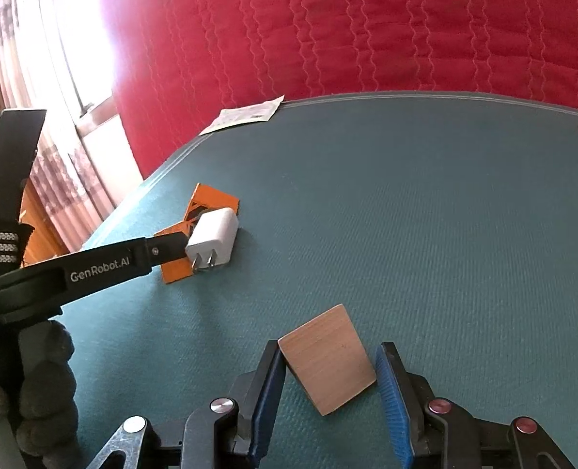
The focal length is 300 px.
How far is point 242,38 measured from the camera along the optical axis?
504 mm

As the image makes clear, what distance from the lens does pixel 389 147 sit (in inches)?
11.16

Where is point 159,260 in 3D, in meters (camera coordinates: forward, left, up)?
(0.182, 0.085, -0.015)

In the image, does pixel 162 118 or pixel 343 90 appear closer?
pixel 343 90

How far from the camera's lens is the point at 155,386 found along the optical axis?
14.5 cm

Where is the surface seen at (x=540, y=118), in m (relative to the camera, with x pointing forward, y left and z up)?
(0.280, -0.334, 0.178)

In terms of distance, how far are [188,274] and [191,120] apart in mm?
582

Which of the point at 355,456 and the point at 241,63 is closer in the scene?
the point at 355,456

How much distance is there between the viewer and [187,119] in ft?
2.22

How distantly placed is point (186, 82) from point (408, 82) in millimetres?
486

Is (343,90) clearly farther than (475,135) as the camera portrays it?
Yes

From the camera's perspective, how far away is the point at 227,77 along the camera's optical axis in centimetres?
57.2

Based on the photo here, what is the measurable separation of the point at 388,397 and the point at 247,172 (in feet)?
0.92

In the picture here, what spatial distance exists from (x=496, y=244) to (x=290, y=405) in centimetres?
15.2

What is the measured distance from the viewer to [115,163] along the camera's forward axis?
5.072 ft

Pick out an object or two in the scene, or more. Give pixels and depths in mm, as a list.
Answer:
- tilted wooden block [328,362]: 109 mm
- orange blocks [178,267]: 211 mm

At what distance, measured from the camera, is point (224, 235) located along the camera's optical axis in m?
0.20

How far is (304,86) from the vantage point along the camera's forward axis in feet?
1.71
